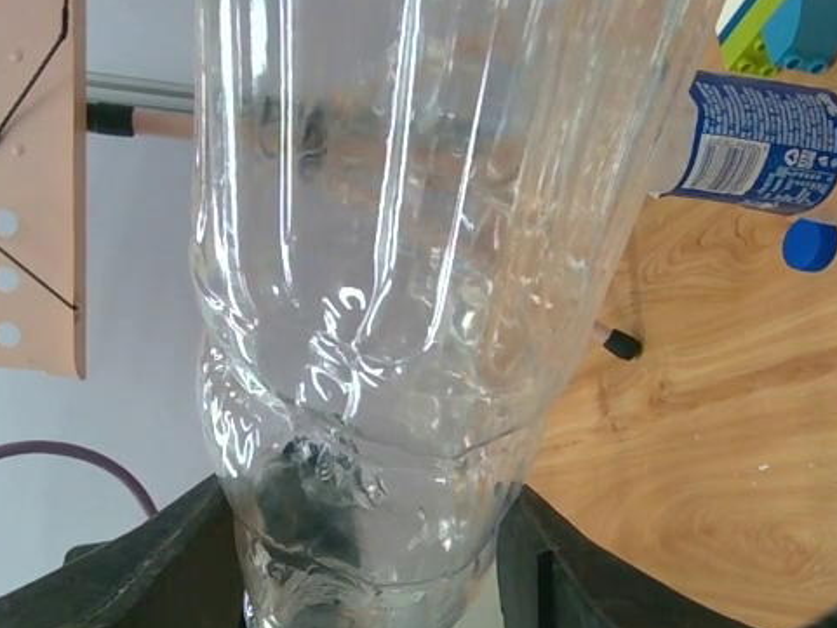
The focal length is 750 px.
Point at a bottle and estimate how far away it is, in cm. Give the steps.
Position in the image: (776, 146)
Edge pixels: (804, 215), (817, 87)
Span in pixels = sqrt((817 - 804)**2 + (215 - 87)**2) = 129 px
Real span ~ 5.4 cm
Depth = focal length * real span / span in pixels = 750 * 5.4 / 129 = 31.4 cm
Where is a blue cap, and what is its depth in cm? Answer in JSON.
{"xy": [813, 240], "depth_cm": 40.7}
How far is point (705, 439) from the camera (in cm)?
51.2
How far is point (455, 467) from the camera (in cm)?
11.9
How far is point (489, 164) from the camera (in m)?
0.099
